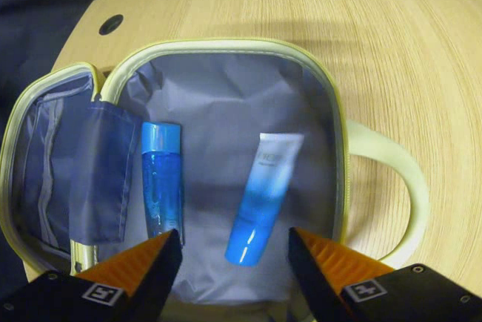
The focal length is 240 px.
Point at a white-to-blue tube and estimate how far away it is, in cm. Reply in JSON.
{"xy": [264, 198], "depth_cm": 19.2}
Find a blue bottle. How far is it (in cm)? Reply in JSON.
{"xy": [161, 177], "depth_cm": 21.5}
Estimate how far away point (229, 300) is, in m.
0.182
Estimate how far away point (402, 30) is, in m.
0.229
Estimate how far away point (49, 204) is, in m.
0.232
